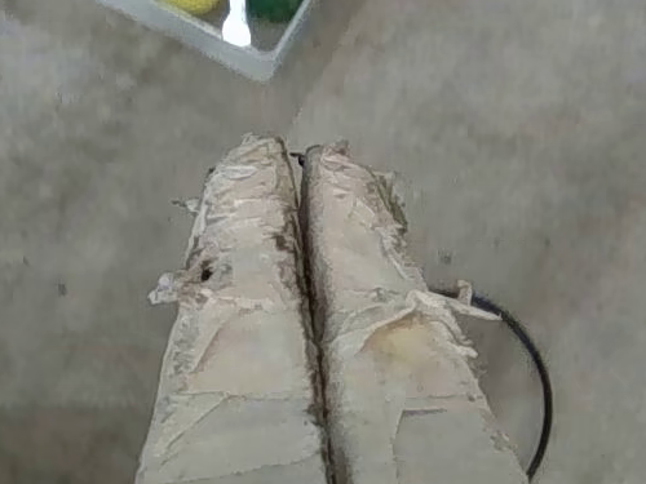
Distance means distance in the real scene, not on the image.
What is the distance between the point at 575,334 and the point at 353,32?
29.7 cm

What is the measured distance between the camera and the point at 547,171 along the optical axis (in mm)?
681

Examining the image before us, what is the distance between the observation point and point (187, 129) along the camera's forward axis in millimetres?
668

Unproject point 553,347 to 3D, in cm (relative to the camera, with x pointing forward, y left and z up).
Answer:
(65.4, -17.1, -8.0)

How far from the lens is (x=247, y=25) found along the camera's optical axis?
0.685 m

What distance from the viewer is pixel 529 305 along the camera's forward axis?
65.9 centimetres

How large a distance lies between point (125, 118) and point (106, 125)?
17mm

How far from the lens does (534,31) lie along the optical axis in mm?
705

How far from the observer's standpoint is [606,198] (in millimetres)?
681

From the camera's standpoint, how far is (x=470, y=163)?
678mm

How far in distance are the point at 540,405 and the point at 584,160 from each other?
197 millimetres

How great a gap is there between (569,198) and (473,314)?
0.403 ft

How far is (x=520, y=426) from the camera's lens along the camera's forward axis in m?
0.640

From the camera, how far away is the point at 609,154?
27.10 inches

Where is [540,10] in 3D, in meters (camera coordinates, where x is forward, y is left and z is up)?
(0.710, -0.178, 0.192)

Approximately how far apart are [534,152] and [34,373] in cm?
43.0

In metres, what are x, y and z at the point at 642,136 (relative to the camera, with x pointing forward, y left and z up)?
(0.694, -0.251, 0.085)

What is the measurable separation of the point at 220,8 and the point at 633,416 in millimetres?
454
